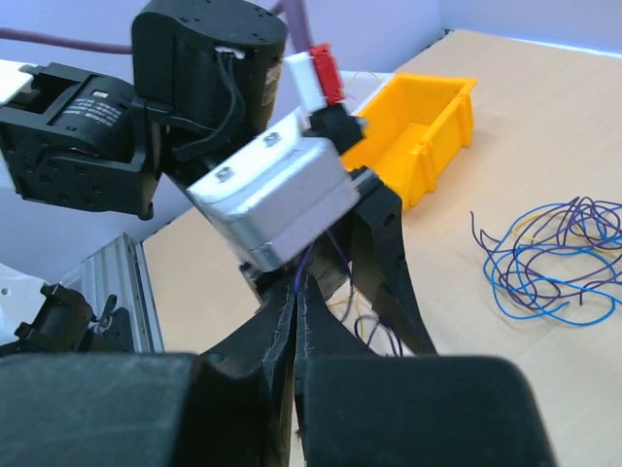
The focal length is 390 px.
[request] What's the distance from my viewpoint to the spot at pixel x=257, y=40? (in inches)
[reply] 6.3 inches
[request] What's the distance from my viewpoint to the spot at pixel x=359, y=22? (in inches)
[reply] 26.6 inches
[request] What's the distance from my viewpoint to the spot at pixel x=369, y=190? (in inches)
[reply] 7.1 inches
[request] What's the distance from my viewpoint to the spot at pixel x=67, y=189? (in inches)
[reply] 6.9 inches
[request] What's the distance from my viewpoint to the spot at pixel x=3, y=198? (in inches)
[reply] 23.1 inches
